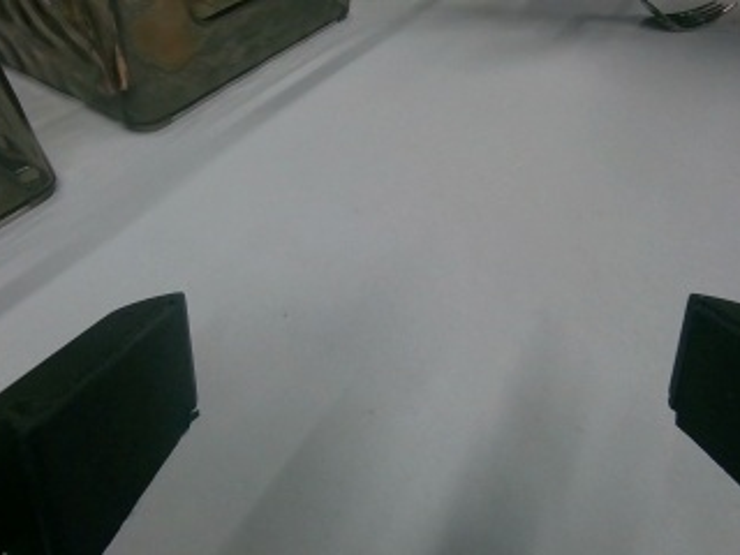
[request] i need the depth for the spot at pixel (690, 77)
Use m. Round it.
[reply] Around 0.27 meters.
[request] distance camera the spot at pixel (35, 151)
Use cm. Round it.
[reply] About 17 centimeters from the camera.
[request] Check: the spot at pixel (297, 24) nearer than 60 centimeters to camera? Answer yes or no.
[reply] Yes.
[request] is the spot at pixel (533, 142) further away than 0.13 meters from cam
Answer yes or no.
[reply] Yes.
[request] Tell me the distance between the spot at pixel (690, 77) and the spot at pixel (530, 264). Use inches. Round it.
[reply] Straight line: 7 inches.
